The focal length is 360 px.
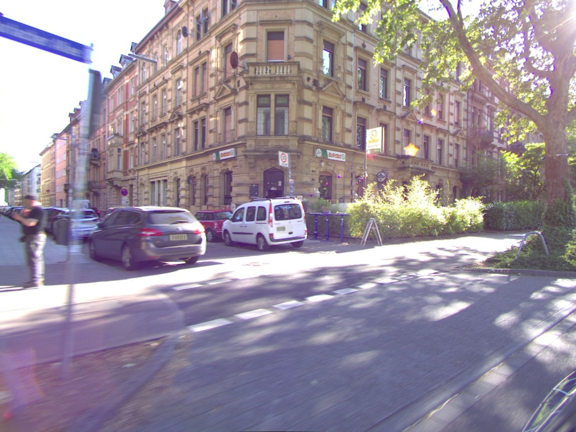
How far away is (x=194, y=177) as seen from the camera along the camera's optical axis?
1028 inches

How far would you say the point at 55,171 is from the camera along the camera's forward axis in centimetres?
7474

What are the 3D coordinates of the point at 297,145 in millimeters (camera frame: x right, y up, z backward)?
(493, 3754, -19712)

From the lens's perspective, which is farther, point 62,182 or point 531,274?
point 62,182

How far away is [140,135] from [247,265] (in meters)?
29.7

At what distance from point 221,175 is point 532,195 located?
2518 centimetres

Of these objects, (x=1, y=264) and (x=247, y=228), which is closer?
(x=1, y=264)

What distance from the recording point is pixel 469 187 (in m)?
34.3

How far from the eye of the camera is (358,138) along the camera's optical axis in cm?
2548

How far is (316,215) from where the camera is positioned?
16302mm

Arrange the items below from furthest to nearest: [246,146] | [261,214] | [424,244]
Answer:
[246,146] → [424,244] → [261,214]

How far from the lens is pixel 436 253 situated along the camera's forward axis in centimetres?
1164

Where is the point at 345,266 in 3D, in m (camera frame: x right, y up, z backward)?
(1.38, -1.17, -8.61)

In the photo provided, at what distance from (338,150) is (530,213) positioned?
15.9m

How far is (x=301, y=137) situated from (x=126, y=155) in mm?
25291

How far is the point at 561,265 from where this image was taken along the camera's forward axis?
29.2ft

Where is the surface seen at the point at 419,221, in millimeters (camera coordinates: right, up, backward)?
(6262, -278, -17200)

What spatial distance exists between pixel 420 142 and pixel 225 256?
75.9 ft

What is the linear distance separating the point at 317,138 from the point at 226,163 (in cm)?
577

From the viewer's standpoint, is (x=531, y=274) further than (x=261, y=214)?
No

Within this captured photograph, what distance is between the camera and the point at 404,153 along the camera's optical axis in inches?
1033

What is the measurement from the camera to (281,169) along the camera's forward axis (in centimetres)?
2055

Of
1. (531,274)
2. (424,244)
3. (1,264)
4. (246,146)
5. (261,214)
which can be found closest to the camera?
(1,264)
